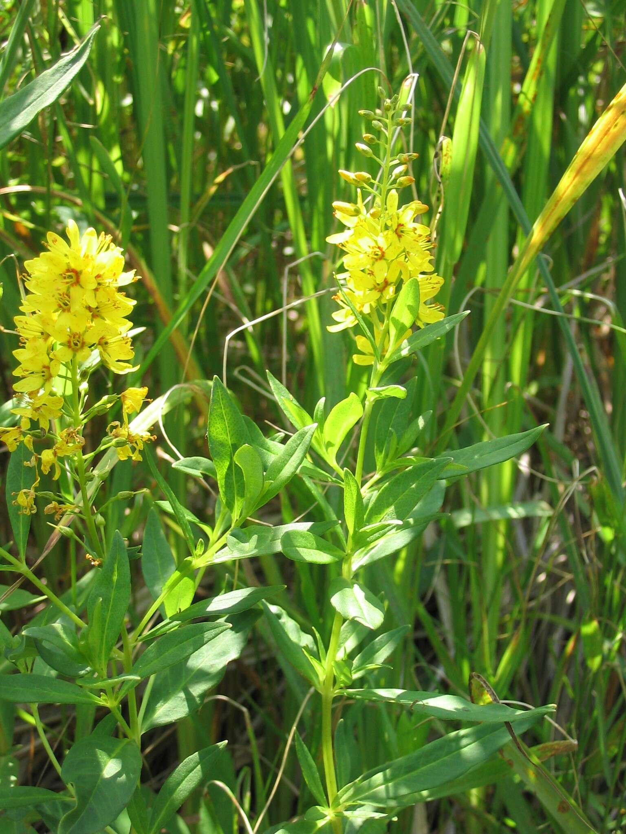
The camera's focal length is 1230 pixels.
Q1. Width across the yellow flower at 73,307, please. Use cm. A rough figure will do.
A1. 4 cm

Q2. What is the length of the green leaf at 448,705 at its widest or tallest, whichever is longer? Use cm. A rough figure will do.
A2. 7 cm

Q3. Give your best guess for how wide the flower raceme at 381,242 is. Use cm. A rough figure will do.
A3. 4 cm

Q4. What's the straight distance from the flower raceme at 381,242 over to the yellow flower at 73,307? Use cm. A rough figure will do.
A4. 11 cm

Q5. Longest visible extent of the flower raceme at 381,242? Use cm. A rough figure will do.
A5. 9 cm

